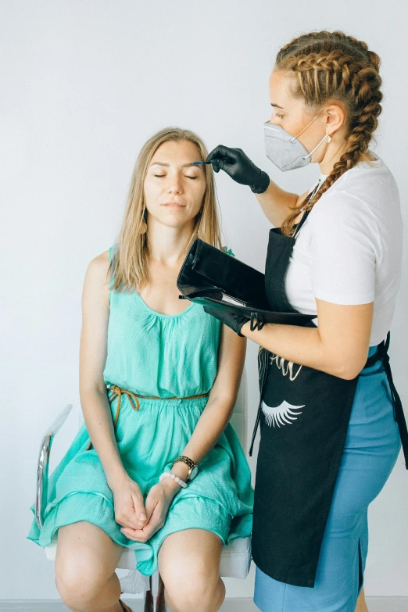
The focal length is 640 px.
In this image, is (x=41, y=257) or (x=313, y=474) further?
(x=41, y=257)

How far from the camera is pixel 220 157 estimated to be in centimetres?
156

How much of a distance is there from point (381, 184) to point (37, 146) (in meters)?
1.19

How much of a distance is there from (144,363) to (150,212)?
39 centimetres

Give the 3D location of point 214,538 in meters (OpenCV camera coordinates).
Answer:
(0.02, 0.50, 1.38)

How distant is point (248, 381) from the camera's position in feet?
7.11

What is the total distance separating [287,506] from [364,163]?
68cm

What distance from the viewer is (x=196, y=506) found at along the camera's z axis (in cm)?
142

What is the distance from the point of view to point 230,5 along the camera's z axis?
76.0 inches

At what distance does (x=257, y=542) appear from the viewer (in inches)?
52.2

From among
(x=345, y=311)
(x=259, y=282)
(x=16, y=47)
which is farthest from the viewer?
(x=16, y=47)

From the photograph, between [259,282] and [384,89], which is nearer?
[259,282]

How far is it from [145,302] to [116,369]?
184mm

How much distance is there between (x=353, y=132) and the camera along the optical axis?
121cm

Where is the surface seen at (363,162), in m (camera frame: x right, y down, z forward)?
(0.30, -0.27, 1.18)

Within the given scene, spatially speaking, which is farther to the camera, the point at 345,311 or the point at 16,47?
the point at 16,47

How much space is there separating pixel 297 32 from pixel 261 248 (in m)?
0.66

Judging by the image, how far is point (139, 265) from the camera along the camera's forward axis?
65.1 inches

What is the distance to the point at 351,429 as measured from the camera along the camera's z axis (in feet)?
3.98

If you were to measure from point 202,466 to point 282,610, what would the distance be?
1.25ft

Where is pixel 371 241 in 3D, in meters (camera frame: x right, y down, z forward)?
(0.29, -0.11, 1.09)

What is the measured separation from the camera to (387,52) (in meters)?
1.98

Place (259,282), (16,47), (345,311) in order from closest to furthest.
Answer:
(345,311) < (259,282) < (16,47)
